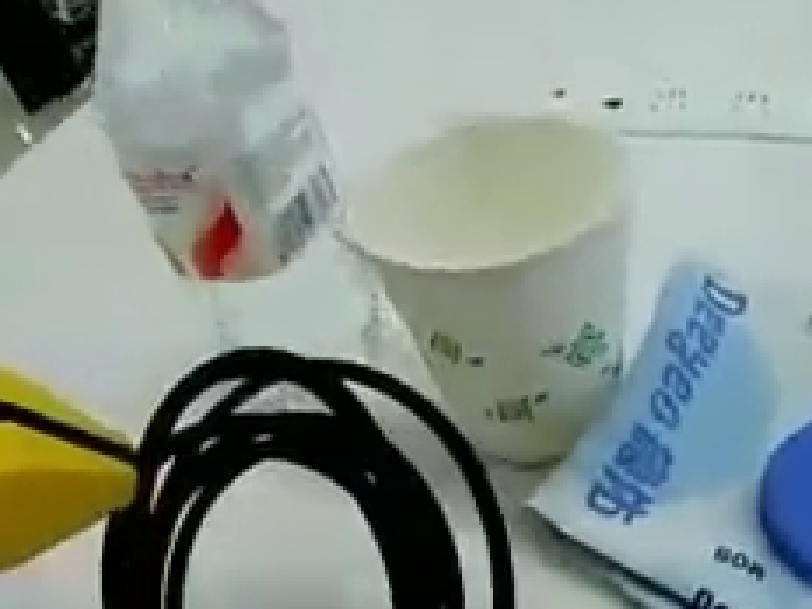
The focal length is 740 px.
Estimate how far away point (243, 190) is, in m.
0.229
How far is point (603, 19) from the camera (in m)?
0.495
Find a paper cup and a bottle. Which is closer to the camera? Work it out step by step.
Paper cup: at (495, 229), depth ≈ 19.5 cm
Bottle: at (208, 117), depth ≈ 21.6 cm
Depths: 19.5 < 21.6
Closer to the camera: paper cup
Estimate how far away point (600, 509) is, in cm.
19.9
